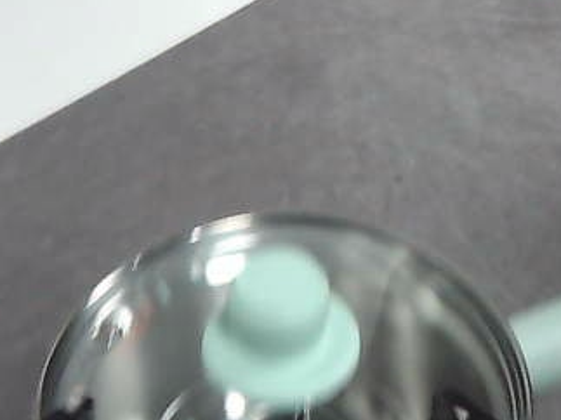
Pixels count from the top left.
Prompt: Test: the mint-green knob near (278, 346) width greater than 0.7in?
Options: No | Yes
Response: Yes

